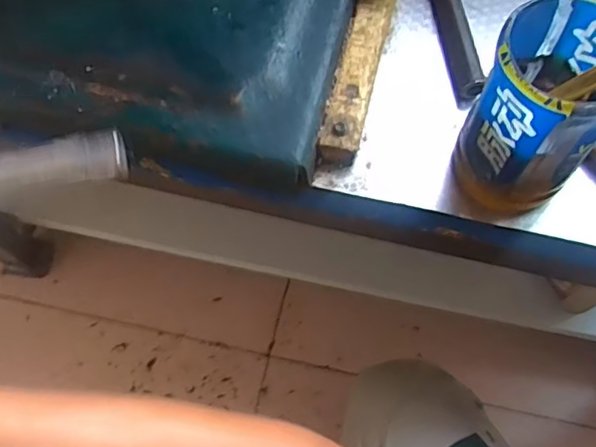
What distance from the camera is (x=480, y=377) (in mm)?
870

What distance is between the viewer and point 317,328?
881 millimetres

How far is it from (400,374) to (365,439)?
0.294 feet

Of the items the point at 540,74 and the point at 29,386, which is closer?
the point at 540,74

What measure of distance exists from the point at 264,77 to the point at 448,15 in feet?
0.57

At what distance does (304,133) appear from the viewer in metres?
0.41

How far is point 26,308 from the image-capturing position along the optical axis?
0.91 metres

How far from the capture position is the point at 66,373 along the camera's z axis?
85.0 cm

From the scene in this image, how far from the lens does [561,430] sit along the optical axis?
80.1 centimetres

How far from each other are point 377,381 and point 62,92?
0.43 meters

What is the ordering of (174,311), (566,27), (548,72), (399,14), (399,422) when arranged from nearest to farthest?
(566,27)
(548,72)
(399,14)
(399,422)
(174,311)

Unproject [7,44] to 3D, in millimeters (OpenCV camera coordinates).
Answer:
(-214, -132, 441)

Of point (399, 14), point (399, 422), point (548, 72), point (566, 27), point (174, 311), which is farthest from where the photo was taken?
point (174, 311)

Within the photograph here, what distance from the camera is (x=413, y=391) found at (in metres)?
0.62

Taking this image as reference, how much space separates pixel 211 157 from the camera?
41.8cm

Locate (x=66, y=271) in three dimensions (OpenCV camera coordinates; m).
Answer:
(-0.374, 0.079, 0.942)

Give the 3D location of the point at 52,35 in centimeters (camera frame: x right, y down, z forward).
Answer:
(-18.1, -13.9, 43.9)

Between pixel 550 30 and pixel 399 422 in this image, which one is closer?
pixel 550 30

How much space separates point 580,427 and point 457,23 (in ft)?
2.12

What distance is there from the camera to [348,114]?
42.8 cm

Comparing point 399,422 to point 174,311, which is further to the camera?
point 174,311

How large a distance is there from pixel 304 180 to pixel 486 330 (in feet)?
1.85

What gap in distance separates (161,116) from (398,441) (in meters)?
0.39
